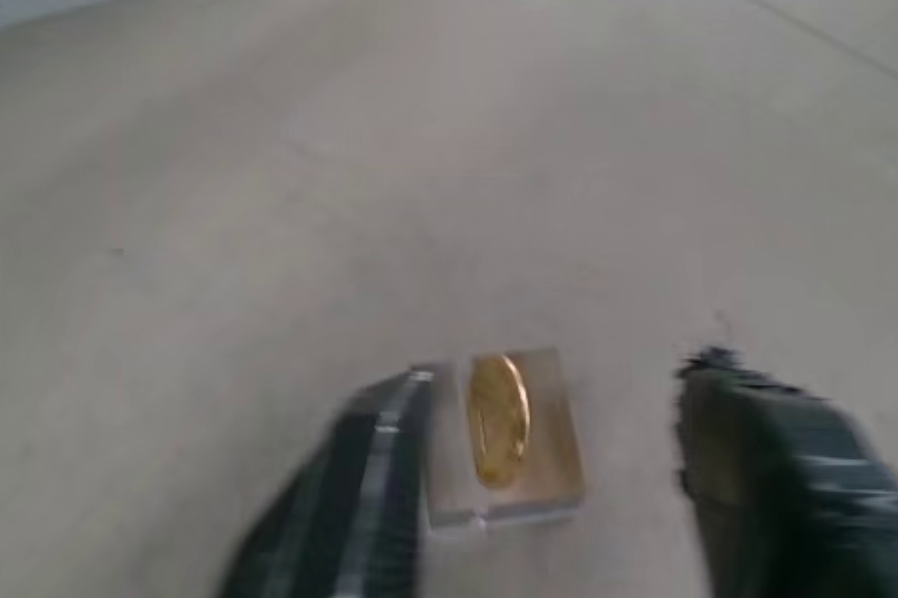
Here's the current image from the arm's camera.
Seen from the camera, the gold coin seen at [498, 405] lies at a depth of 15.5 centimeters.
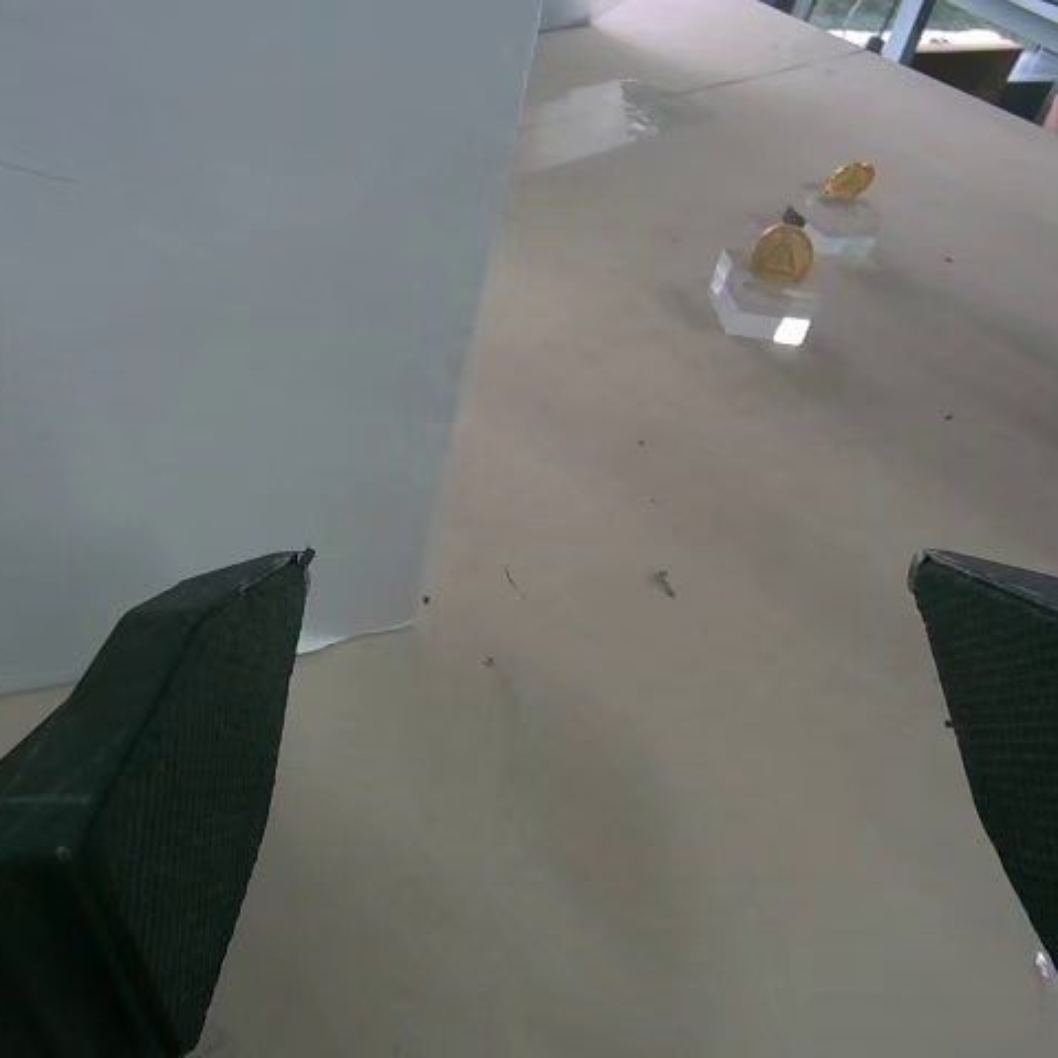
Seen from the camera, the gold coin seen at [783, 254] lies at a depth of 30.4 centimeters.
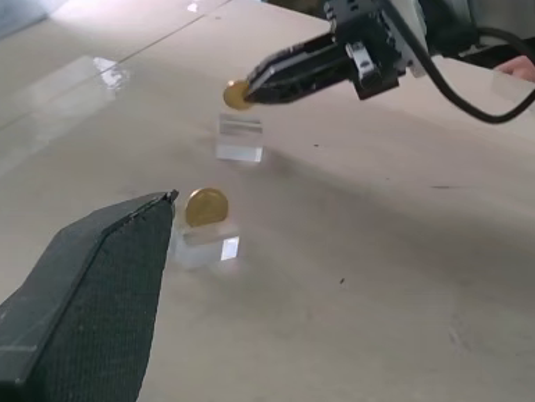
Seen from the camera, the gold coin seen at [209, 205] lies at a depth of 27.9 centimeters.
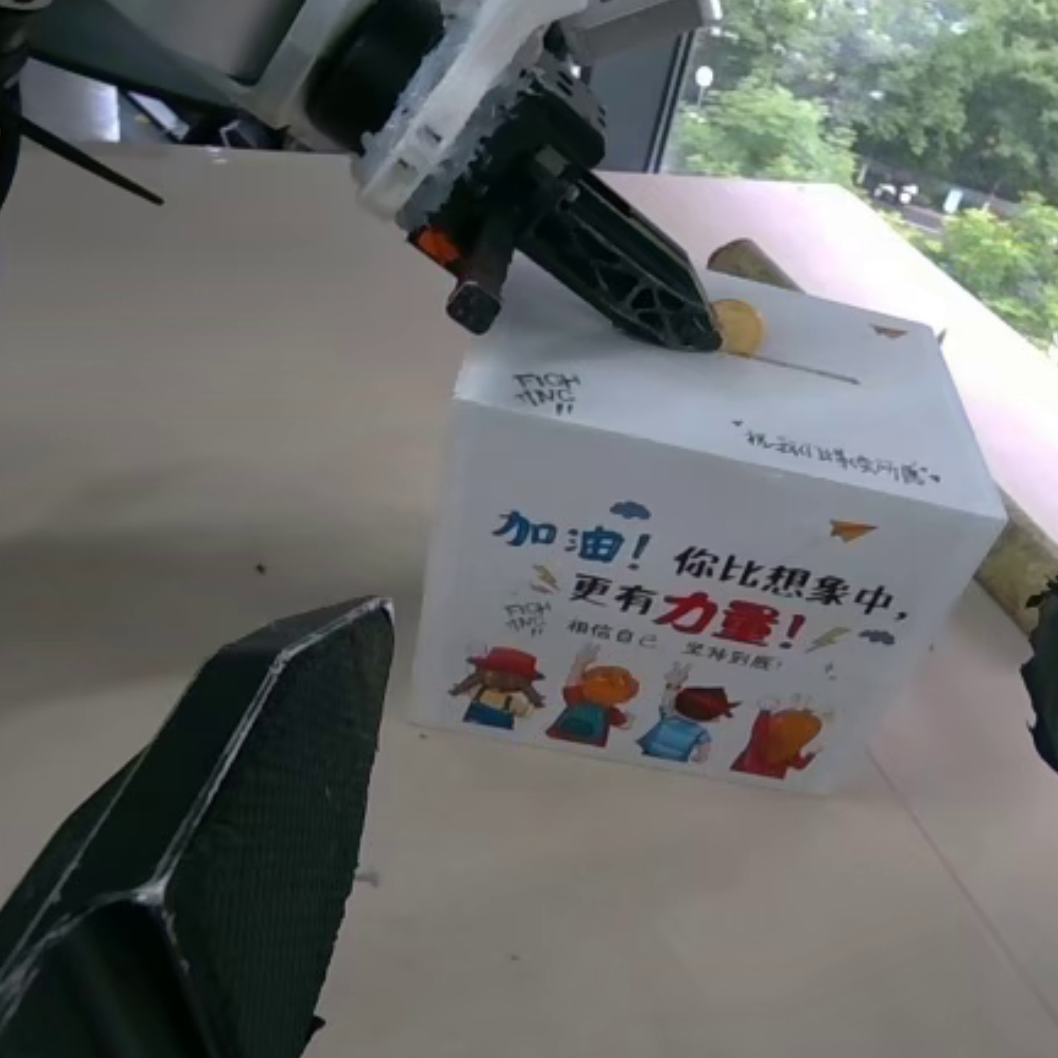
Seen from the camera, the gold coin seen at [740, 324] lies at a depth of 33.7 centimeters.
